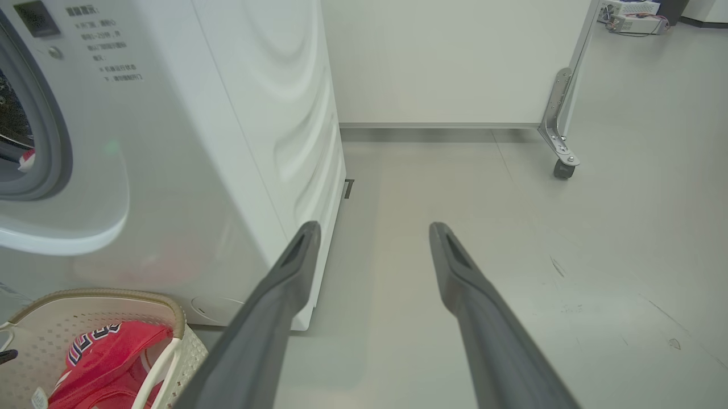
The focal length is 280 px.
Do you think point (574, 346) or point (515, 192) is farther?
point (515, 192)

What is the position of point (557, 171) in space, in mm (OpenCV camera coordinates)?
(539, -145, 754)

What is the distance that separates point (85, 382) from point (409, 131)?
103.0 cm

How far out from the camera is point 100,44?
17.2 centimetres

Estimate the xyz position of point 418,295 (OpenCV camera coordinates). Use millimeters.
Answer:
(111, 141, 546)

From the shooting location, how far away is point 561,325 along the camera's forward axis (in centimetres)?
47.8

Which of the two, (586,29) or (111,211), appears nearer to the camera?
(111,211)

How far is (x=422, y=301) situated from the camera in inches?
21.10

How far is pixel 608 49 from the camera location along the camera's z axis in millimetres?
1619

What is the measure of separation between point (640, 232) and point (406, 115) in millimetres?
661

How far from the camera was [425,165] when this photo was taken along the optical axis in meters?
0.86

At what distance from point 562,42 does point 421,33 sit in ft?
1.18

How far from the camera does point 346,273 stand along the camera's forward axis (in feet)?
1.96

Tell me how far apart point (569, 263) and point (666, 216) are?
321mm

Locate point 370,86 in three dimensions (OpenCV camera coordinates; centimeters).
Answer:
(2.5, -40.2, 80.9)

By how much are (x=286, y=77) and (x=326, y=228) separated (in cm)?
30.9

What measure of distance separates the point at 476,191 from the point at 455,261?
0.72 metres

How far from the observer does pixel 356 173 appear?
2.817ft

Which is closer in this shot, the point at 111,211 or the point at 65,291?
the point at 111,211

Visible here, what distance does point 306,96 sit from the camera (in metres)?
0.46

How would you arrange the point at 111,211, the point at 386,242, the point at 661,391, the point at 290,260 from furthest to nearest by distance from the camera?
1. the point at 386,242
2. the point at 661,391
3. the point at 111,211
4. the point at 290,260

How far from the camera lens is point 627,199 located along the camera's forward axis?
2.239ft

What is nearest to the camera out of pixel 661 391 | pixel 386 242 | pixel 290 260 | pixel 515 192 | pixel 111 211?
pixel 290 260
